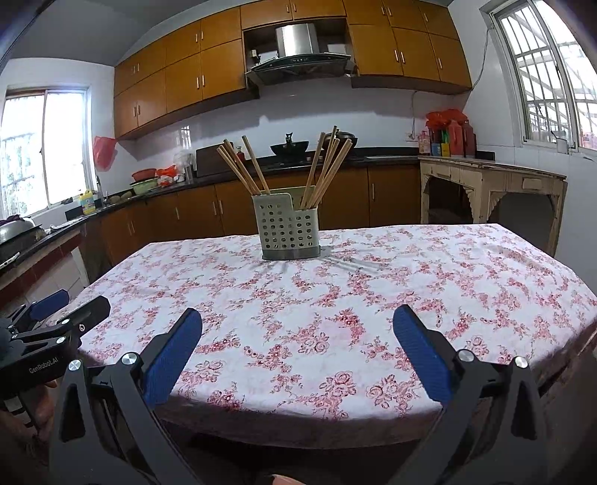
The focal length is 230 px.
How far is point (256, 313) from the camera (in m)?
0.336
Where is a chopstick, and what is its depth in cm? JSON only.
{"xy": [305, 194], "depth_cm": 46.2}
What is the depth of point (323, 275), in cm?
41.9
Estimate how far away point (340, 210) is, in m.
1.671
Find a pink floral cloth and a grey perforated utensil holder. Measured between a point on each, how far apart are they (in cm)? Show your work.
Pink floral cloth: pixel (299, 359), depth ≈ 24.6 cm
Grey perforated utensil holder: pixel (289, 231), depth ≈ 48.0 cm
Difference in the image plane ≈ 16.1 cm
Depth difference = 48.0 - 24.6 = 23.4 cm
Distance = √(difference in the image plane² + depth difference²) = √(16.1² + 23.4²) = 28.4 cm
